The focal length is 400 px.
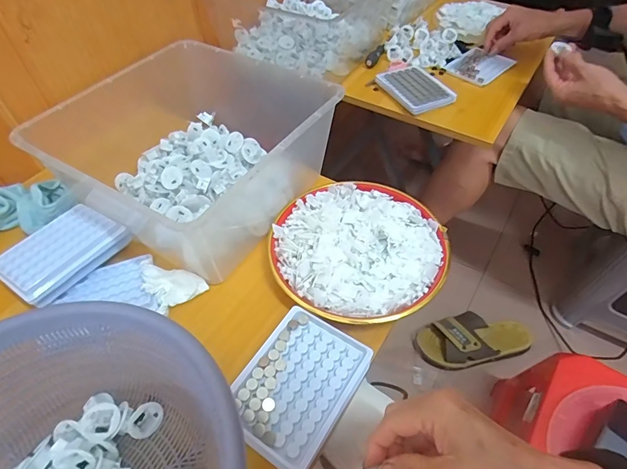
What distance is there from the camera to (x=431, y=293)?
449 millimetres

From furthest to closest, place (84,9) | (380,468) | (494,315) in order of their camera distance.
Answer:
1. (494,315)
2. (84,9)
3. (380,468)

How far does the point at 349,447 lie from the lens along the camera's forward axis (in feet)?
1.31

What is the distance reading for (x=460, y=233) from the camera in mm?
1141

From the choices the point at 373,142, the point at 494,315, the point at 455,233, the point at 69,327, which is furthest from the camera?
the point at 373,142

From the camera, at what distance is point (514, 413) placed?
81.1 cm

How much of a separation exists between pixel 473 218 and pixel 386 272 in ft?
2.62

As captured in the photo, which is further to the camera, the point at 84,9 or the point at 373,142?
the point at 373,142

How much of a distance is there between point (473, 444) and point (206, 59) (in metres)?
0.60

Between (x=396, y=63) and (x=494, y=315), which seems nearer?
(x=396, y=63)

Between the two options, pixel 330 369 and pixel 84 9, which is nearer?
pixel 330 369

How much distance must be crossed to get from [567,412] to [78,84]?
0.89 m

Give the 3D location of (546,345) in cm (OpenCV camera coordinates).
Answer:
(52.6, 25.0, 89.3)

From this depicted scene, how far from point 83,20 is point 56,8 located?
42 mm

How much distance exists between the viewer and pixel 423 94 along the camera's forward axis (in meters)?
0.71

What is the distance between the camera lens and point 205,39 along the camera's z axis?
2.557ft

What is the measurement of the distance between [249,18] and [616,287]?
3.161 feet

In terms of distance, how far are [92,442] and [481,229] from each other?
3.505 feet

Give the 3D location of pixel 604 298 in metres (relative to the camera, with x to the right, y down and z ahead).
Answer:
(0.637, 0.140, 0.868)

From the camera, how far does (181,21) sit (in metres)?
0.72

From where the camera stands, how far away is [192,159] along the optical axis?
0.59 meters

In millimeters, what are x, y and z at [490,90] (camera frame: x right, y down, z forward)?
(338, -276, 756)

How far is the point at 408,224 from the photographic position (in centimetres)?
50.1
